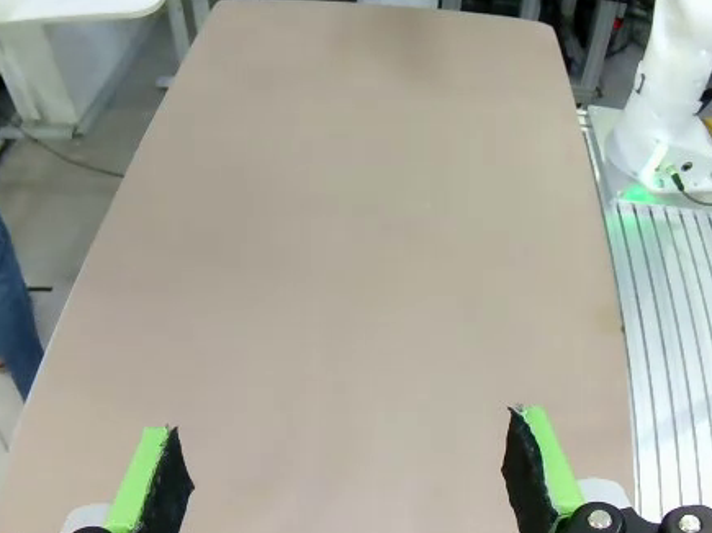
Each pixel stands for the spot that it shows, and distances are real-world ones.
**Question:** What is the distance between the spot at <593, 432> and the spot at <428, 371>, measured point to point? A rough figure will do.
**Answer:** A string stretched from the spot at <593, 432> to the spot at <428, 371> would measure 18 centimetres.

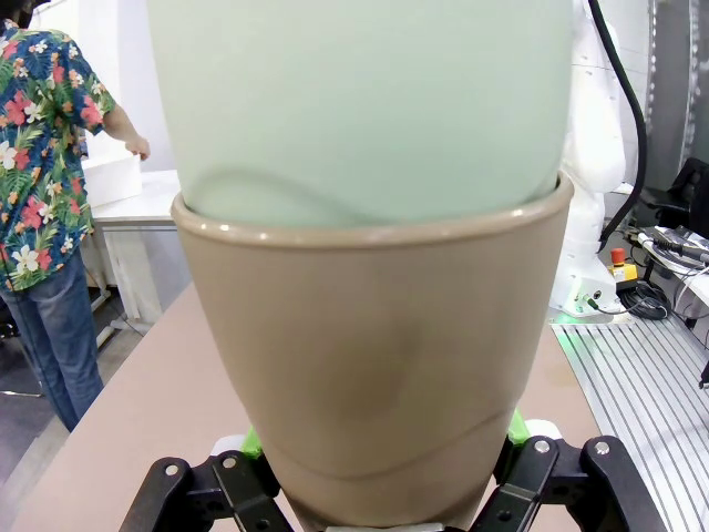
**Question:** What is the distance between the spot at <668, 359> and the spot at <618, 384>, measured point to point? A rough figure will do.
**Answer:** A string stretched from the spot at <668, 359> to the spot at <618, 384> would measure 19 centimetres.

